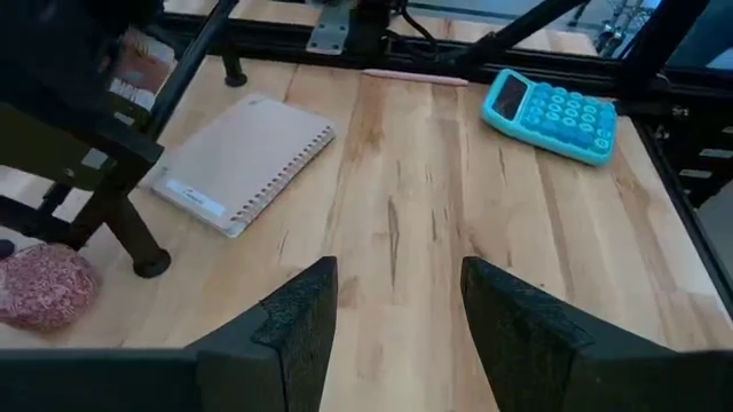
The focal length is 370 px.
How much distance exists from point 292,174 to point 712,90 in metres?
0.58

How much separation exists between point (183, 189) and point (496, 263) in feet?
1.02

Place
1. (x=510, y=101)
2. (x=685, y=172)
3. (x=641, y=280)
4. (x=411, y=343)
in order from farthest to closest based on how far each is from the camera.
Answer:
(x=685, y=172), (x=510, y=101), (x=641, y=280), (x=411, y=343)

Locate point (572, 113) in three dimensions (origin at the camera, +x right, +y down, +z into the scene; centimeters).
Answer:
(24.1, -11.5, 43.9)

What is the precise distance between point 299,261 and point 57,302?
0.18 m

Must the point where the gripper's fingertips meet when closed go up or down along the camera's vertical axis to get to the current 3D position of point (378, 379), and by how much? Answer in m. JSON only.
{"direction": "down", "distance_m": 0.107}

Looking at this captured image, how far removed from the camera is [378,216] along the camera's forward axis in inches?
14.42

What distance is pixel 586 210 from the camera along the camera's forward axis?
0.38m

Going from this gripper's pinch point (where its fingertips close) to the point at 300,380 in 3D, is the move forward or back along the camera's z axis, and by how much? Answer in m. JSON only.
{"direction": "back", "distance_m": 0.041}

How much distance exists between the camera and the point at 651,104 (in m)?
0.50

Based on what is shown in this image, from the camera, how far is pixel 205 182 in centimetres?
37.6

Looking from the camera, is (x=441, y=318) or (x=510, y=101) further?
(x=510, y=101)

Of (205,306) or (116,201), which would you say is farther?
(205,306)

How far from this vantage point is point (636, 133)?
46.6 cm

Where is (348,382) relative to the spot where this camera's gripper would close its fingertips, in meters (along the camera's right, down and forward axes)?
(-0.025, 0.108, 0.161)

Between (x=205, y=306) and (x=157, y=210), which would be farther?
(x=157, y=210)

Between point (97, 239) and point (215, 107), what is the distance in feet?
0.68

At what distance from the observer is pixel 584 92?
51.0 centimetres

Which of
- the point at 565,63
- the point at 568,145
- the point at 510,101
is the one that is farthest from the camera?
the point at 565,63

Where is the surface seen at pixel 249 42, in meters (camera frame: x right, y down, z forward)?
(-0.172, -0.238, 0.525)

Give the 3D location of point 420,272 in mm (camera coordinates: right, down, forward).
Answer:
(46, 56, 330)

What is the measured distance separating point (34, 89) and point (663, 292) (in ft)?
1.55

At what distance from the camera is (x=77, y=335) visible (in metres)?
0.28

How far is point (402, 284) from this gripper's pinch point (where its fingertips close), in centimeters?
21.9

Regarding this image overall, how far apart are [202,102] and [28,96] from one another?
293mm

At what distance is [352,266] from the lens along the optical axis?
0.33 m

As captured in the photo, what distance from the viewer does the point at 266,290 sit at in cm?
31.3
